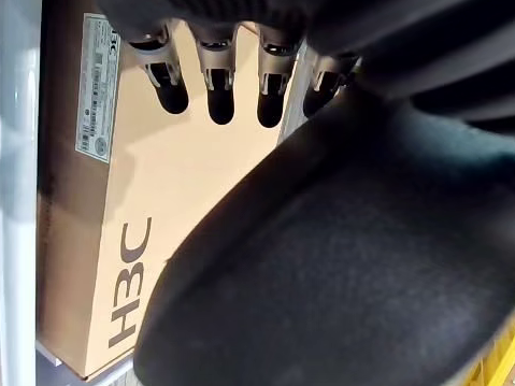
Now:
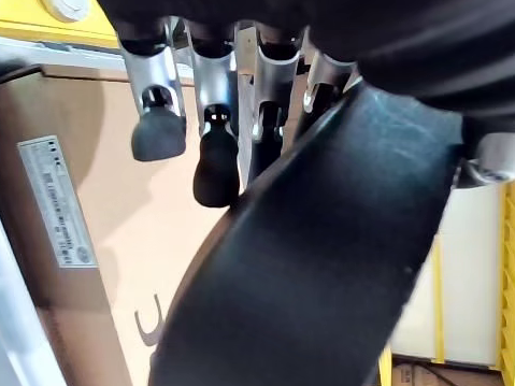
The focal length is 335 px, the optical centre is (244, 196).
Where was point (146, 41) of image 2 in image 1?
on the gripper
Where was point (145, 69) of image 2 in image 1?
moved
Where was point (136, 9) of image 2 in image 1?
on the gripper
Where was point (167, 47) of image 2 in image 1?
on the gripper
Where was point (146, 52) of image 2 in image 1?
on the gripper
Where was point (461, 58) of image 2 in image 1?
on the gripper
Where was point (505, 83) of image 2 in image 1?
on the gripper
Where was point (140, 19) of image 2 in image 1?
on the gripper
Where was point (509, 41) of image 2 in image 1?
on the gripper
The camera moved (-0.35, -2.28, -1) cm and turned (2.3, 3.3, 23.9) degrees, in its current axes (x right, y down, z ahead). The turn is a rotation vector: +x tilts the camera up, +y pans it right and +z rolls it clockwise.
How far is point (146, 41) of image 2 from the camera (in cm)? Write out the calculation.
In image 1: it moves with the camera, so can't triangulate
Estimated depth ≈ 9.9 cm
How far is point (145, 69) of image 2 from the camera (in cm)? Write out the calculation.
In image 1: it moved, so can't triangulate
Estimated depth ≈ 10.8 cm
